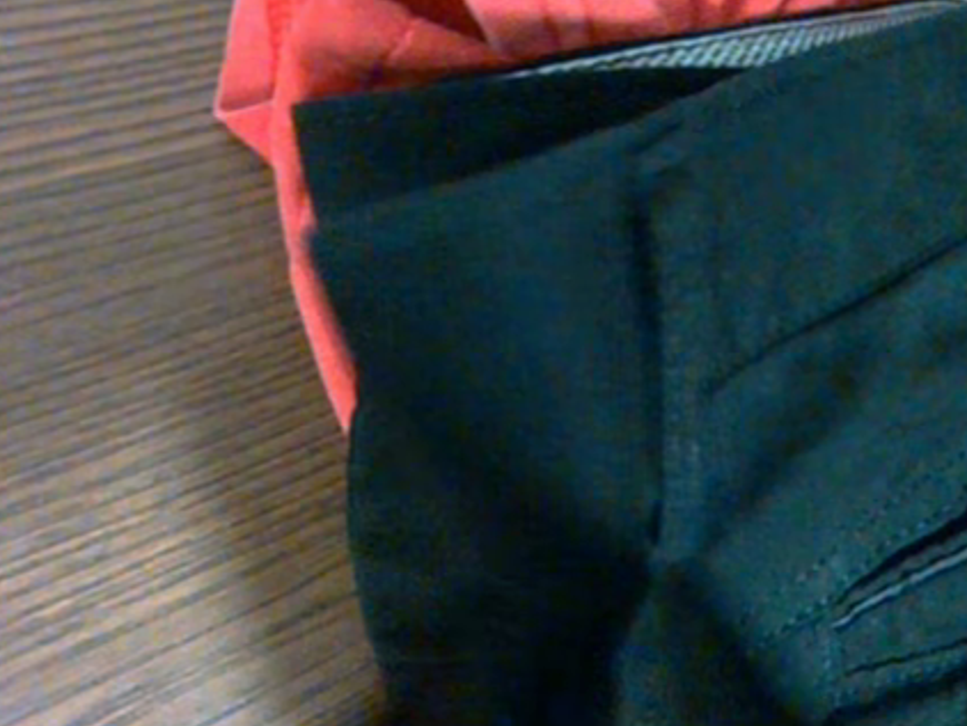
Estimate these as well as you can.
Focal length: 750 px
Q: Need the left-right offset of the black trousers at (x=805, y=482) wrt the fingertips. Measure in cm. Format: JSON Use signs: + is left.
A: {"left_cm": -3.8}
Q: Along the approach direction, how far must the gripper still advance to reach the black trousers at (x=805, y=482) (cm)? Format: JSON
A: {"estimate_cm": 3.4}
